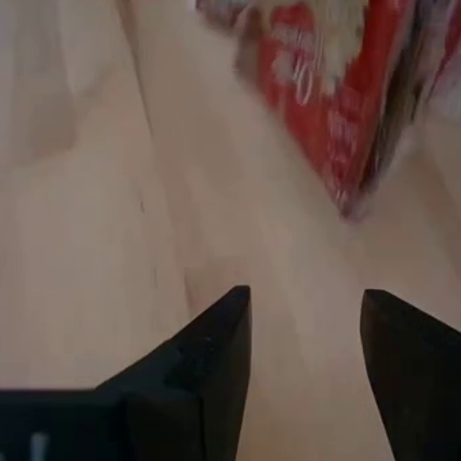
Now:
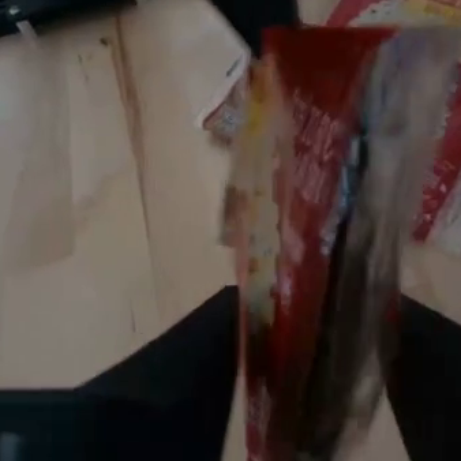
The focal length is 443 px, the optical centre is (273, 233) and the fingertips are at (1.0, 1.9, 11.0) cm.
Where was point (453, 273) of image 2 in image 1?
[452, 138]
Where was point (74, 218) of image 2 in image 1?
[75, 108]
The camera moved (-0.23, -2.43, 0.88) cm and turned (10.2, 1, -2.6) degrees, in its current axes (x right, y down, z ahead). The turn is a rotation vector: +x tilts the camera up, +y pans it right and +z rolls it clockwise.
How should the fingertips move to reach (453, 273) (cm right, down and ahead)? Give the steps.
Match in image 1: (452, 138)
Lens distortion: small
Without the rotation = (452, 138) rotated by (-10.2, -1, 2.6) degrees = (442, 226)
Parallax in y = 226 - 273 = -47 px
Pixels from centre = 226 - 233 = -7 px
Depth = (focal length · move down - pixels from centre · move ahead) / parallax = (443 · (-2.43) - (-7) · 0.88) / (-47) = (-1076.49 - (-6.16)) / (-47) = -1070.33 / (-47) = 22.8 cm
Right of the camera = (x - centre x) · depth / focal length = (453 - 273) · 22.8 / 443 = 9.3 cm
Down from the camera = (y - centre y) · depth / focal length = (273 - 233) · 22.8 / 443 = 2.1 cm
From the fingertips = (right, down, depth) - fingertips = (9.3, 2.1, 22.8) - (1.0, 1.9, 11.0) = (8.3, 0.2, 11.8) cm
Between the fingers? no
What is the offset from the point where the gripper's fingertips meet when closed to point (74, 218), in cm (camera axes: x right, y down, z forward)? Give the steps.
Match in image 1: (75, 108)
Lens distortion: small
Without the rotation = (75, 108) rotated by (-10.2, -1, 2.6) degrees = (77, 181)
Parallax in y = 181 - 218 = -37 px
Pixels from centre = 181 - 233 = -52 px
Depth = (focal length · move down - pixels from centre · move ahead) / parallax = (443 · (-2.43) - (-52) · 0.88) / (-37) = (-1076.49 - (-45.76)) / (-37) = -1030.73 / (-37) = 27.9 cm
Right of the camera = (x - centre x) · depth / focal length = (74 - 273) · 27.9 / 443 = -12.5 cm
Down from the camera = (y - centre y) · depth / focal length = (218 - 233) · 27.9 / 443 = -0.9 cm
From the fingertips = (right, down, depth) - fingertips = (-12.5, -0.9, 27.9) - (1.0, 1.9, 11.0) = (-13.5, -2.8, 16.9) cm
Between the fingers? no
